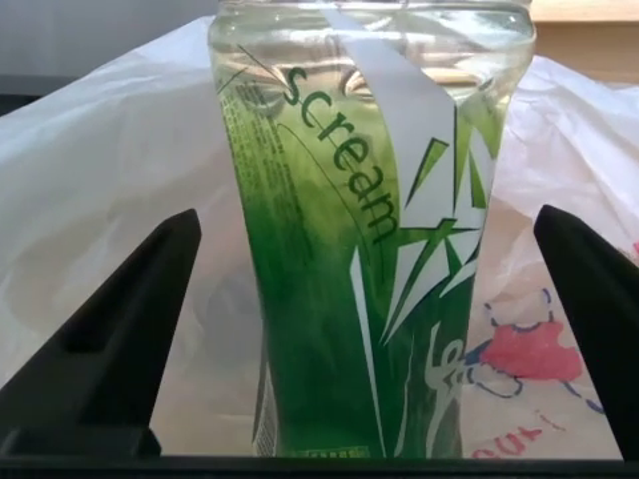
* **camera proximity the surface at (557, 39) vs the surface at (493, 313):** surface at (493, 313)
* **range delta the surface at (53, 72) minus the surface at (633, 180) (meters):** 0.178
* **the surface at (551, 100) distance from lens (meters):** 0.170
* **closer: the surface at (634, 131) or the surface at (545, 362):** surface at (634, 131)
* **the surface at (493, 313) to the surface at (557, 39) dist (meters):** 0.260
